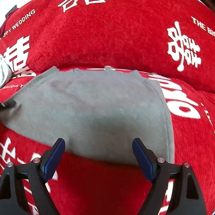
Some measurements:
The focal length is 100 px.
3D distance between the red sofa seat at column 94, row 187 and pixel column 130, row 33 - 40.4 cm.
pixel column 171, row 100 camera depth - 23.0 cm.
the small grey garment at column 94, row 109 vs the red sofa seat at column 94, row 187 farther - The small grey garment.
